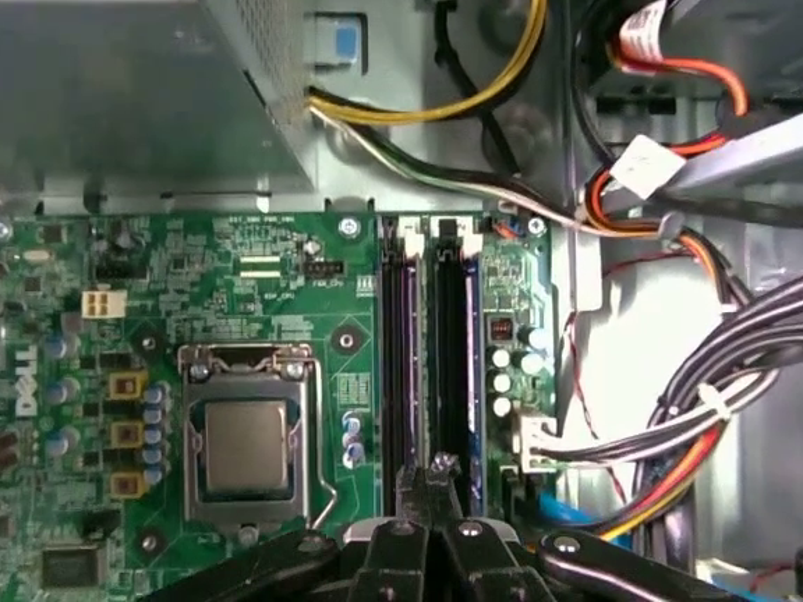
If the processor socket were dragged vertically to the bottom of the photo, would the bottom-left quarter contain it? yes
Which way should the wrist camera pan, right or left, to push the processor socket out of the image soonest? right
